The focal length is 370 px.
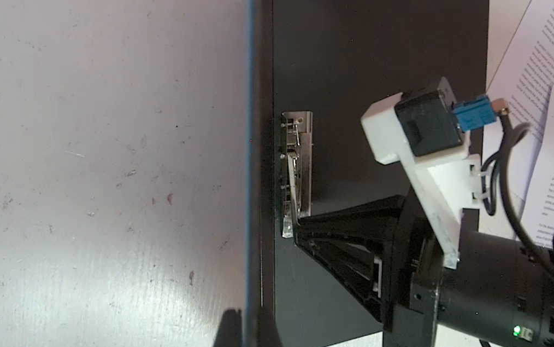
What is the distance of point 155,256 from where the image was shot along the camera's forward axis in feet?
0.91

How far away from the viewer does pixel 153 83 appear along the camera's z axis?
0.25m

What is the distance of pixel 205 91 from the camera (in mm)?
269

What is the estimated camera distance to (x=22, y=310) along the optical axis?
246mm

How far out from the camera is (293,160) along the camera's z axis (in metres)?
0.30

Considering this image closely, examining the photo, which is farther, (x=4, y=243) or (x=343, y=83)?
(x=343, y=83)

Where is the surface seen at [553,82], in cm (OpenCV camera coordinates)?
(30.0, -9.7, 43.2)

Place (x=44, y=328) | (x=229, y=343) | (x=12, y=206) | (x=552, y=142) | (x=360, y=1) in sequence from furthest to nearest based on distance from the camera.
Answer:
(x=552, y=142)
(x=360, y=1)
(x=44, y=328)
(x=12, y=206)
(x=229, y=343)

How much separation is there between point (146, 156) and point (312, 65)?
0.15 meters

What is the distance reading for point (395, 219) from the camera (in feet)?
0.81

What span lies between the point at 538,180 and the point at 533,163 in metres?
0.02

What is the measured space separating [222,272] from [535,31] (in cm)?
39.6

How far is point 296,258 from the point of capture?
0.33 meters

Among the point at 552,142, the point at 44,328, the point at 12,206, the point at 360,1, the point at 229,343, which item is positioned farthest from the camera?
the point at 552,142

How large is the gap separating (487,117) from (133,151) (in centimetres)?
21.8

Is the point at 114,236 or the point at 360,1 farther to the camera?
the point at 360,1

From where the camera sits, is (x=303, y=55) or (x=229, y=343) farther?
(x=303, y=55)

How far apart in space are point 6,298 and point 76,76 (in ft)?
0.49

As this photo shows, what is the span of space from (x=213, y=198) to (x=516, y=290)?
0.19 metres

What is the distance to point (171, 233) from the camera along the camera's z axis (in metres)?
0.28

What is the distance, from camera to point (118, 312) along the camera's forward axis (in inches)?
10.80

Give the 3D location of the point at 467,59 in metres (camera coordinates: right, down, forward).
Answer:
(0.184, -0.107, 0.374)

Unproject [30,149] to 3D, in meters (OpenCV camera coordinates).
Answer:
(-0.166, -0.015, 0.227)
